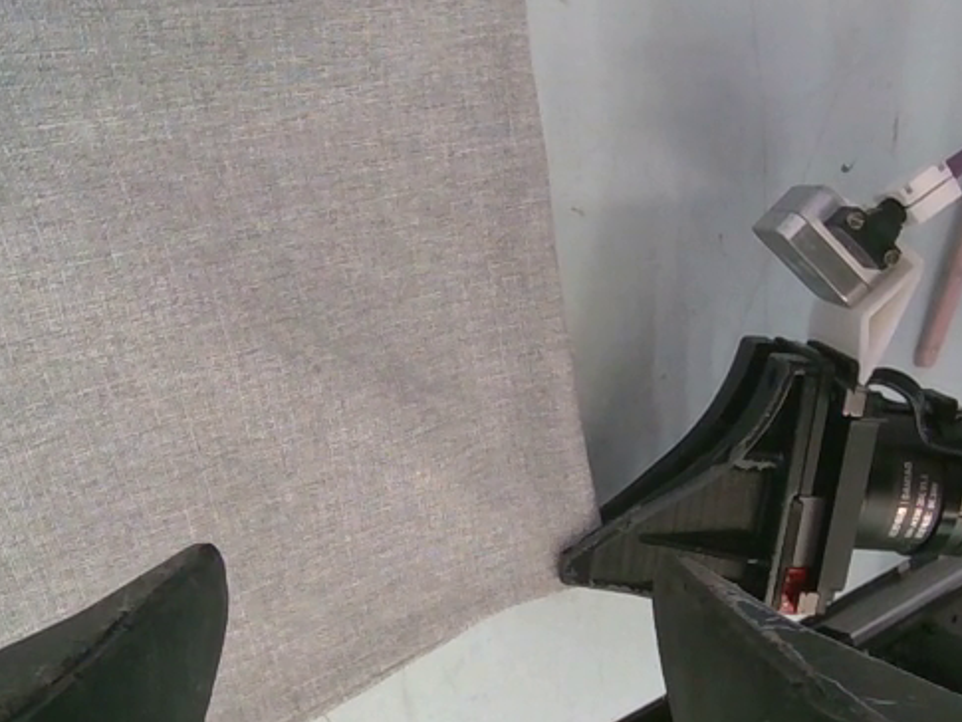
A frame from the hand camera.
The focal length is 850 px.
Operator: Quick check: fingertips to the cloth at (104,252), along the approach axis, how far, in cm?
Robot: approximately 12.2 cm
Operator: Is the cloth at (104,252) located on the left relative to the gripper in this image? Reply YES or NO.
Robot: YES
